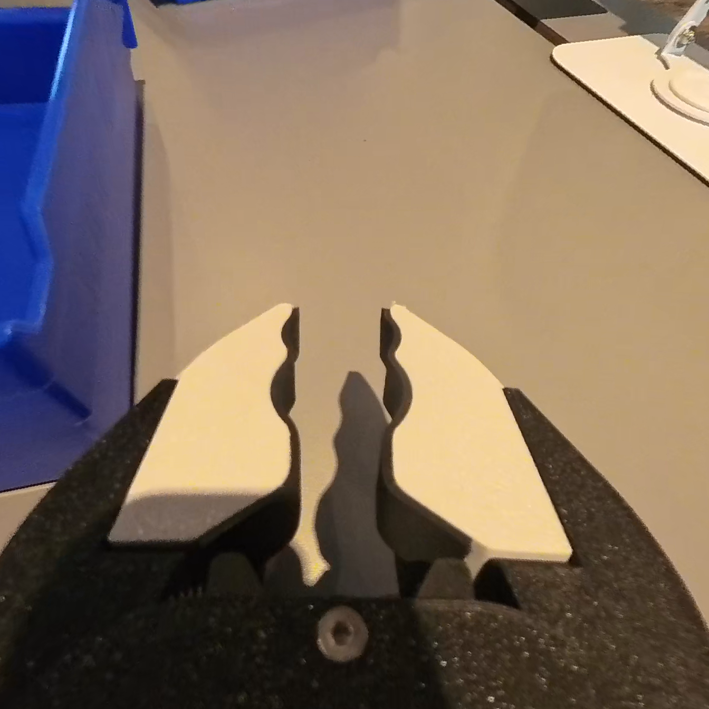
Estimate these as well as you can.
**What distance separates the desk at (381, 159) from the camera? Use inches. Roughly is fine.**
11 inches from the camera.

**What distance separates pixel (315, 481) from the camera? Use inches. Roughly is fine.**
7 inches from the camera.

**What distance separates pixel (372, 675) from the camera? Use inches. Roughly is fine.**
2 inches from the camera.

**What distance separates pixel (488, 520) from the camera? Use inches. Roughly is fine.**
3 inches from the camera.

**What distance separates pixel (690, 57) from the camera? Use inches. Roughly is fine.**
15 inches from the camera.

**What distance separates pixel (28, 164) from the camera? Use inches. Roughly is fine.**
10 inches from the camera.

